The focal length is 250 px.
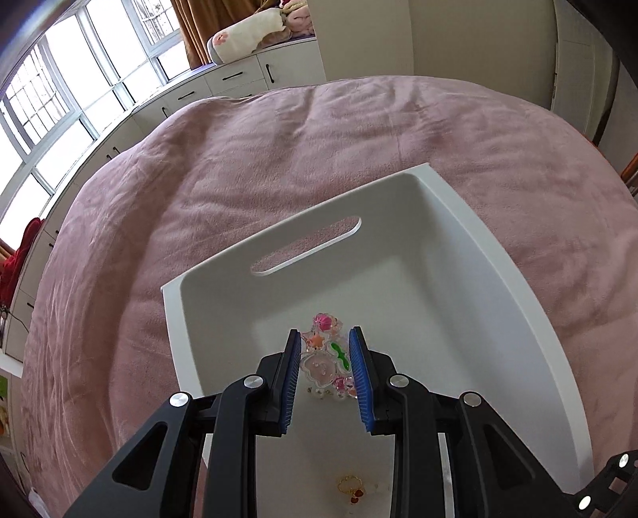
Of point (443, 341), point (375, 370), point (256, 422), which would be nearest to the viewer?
point (256, 422)

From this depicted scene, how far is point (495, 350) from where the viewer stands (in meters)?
0.12

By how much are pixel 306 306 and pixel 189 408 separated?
15.5 cm

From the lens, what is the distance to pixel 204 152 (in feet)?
1.16

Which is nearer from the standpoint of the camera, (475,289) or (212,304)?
(475,289)

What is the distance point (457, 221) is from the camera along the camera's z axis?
0.12 m

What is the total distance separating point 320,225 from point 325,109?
1.177 ft

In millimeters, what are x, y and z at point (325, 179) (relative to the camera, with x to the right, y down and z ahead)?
(4, -113, 276)

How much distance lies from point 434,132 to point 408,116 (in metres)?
0.06

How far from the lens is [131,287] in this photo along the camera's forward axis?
0.801 feet

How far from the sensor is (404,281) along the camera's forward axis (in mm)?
208

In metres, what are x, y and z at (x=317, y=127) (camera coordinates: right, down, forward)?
(-0.007, -0.239, 0.345)

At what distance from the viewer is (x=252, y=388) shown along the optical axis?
0.07m

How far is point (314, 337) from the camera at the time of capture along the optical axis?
0.12 meters

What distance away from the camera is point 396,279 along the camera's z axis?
0.691 feet

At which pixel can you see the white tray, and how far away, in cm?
[518, 287], 9.4 cm

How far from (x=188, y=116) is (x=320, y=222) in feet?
1.61

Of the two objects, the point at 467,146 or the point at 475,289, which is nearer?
the point at 475,289

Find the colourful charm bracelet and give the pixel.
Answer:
(324, 351)
